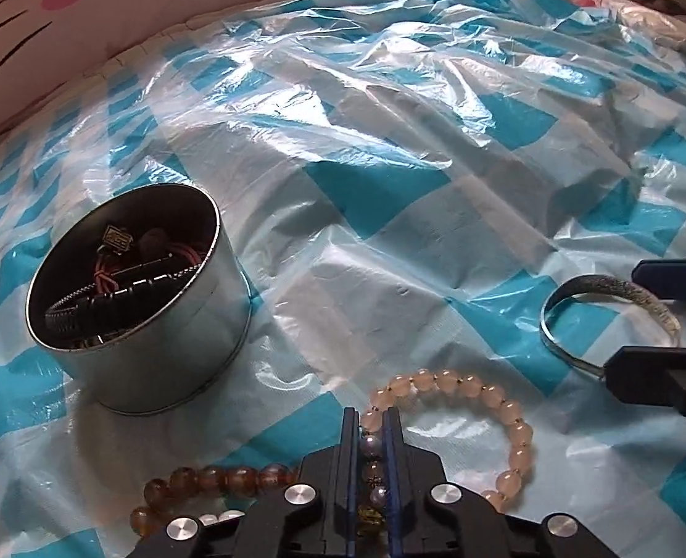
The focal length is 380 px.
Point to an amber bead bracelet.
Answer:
(200, 478)

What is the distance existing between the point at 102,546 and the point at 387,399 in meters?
0.124

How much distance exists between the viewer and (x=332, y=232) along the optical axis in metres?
0.186

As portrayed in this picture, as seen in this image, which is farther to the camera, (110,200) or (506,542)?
(110,200)

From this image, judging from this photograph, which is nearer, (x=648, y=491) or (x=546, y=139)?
(x=648, y=491)

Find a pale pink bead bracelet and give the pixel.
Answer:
(497, 409)

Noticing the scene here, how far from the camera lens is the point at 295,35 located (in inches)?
18.15

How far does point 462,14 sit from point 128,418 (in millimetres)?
596

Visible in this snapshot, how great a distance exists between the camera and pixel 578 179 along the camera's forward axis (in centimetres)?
18.5

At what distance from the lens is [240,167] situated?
22.3 centimetres

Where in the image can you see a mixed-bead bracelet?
(372, 481)

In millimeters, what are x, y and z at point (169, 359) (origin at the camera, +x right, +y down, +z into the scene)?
(-63, 28, 126)

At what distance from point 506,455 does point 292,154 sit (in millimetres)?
187

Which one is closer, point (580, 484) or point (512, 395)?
point (580, 484)

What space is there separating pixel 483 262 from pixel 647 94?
271 millimetres

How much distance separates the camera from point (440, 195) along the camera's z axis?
0.180m

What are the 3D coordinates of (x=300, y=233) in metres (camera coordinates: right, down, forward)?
(-0.022, -0.023, 0.190)

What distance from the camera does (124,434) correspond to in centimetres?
12.9

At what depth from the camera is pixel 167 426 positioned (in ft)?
0.433

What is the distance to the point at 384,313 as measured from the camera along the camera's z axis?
14.6 cm
